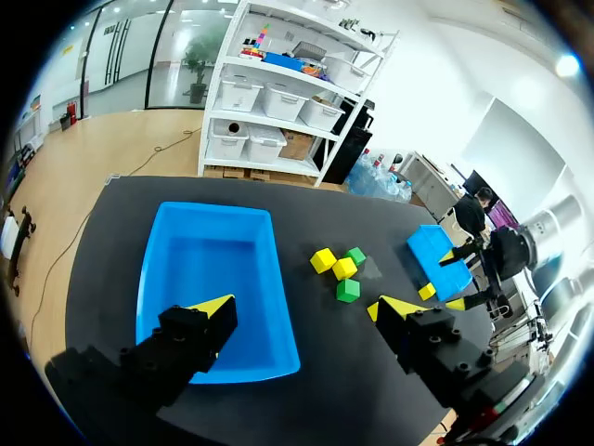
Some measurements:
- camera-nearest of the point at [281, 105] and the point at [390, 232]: the point at [390, 232]
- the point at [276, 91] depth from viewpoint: 110.6 cm
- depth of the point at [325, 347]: 25.3 cm
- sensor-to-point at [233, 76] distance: 111.3 cm
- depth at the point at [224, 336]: 8.3 cm
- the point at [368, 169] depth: 180.6 cm
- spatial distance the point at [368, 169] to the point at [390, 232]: 144.4 cm
